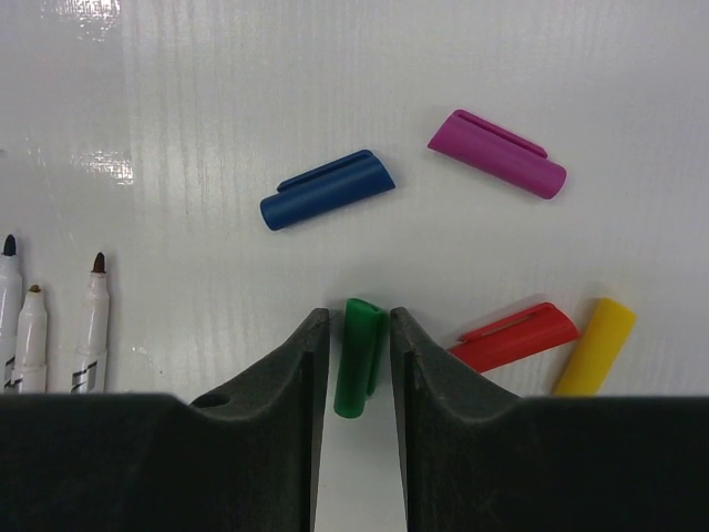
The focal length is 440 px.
Has point 82,194 got more than 71mm of space between it and the camera?
A) No B) Yes
-> B) Yes
Let me know the depth of point 565,221.
A) 1163mm B) 283mm C) 139mm D) 573mm
-> C) 139mm
Compute the depth of point 624,253 in camera coordinates.
A) 15mm B) 32mm C) 67mm D) 141mm
-> D) 141mm
I wonder if point 459,114 is further away from the camera than point 443,359.
A) No B) Yes
-> B) Yes
From this vantage point, how far off is point 49,172?
A) 83mm B) 28mm C) 48mm D) 142mm
-> D) 142mm
Can you measure point 459,114 to point 419,36?
A) 26mm B) 120mm C) 56mm D) 12mm
-> A) 26mm
How far is it from point 82,194 over to point 565,221?
A) 159mm B) 650mm C) 322mm D) 79mm
-> A) 159mm
